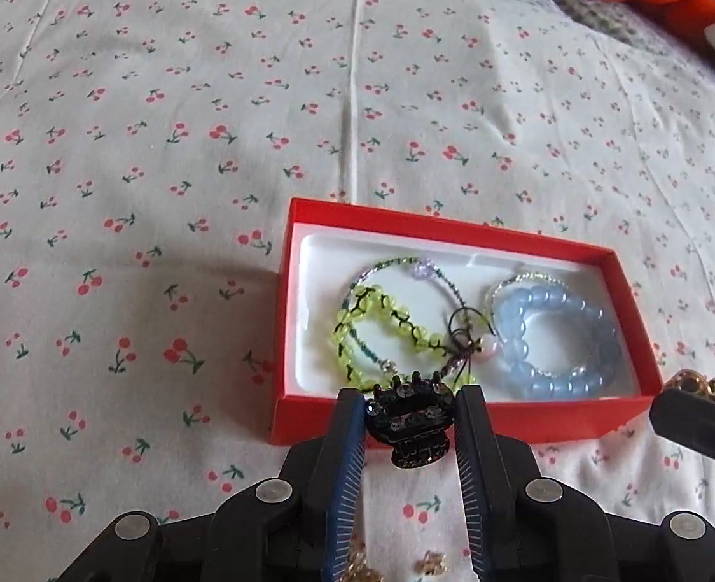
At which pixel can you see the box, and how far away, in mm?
(569, 420), 192 mm

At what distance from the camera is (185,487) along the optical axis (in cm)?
17.6

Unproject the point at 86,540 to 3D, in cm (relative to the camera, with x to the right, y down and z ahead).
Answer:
(-11.7, 10.4, 15.2)

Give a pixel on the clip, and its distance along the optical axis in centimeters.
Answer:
[409,418], 11.8 centimeters

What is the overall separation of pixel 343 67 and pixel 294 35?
0.172 feet

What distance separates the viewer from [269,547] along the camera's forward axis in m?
0.070

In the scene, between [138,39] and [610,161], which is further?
[610,161]

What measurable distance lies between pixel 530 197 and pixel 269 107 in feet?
0.640

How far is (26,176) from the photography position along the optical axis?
0.242 metres

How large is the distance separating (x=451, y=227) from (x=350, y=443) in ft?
0.481

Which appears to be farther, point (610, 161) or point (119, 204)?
point (610, 161)

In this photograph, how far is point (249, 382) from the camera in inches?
8.23

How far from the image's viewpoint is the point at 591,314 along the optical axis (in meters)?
0.222

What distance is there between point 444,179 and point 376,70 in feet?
0.417

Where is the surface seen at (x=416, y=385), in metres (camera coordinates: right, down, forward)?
(0.015, 0.025, 0.122)

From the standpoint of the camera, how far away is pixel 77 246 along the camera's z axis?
0.734 feet

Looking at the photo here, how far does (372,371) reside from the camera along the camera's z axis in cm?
18.7

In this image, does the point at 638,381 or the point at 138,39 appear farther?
the point at 138,39

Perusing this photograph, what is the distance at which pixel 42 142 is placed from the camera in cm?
25.8
